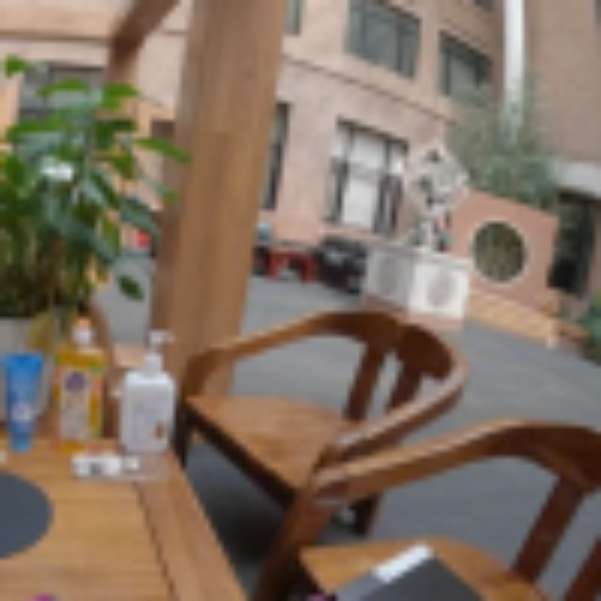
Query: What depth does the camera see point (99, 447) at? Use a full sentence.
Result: In camera coordinates, point (99, 447) has a depth of 0.78m.
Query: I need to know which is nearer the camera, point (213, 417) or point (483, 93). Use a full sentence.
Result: Of point (213, 417) and point (483, 93), the one in front from the camera's view is point (213, 417).
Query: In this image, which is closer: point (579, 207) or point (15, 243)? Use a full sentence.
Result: Between point (15, 243) and point (579, 207), the nearer to the camera turns out to be point (15, 243).
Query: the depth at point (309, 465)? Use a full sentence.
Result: The camera sees point (309, 465) at a depth of 1.27m.
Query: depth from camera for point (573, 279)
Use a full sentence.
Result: In this image, the depth of point (573, 279) is roughly 8.24m.
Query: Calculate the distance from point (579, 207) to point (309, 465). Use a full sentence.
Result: Going straight from point (579, 207) to point (309, 465) covers 8.81m.
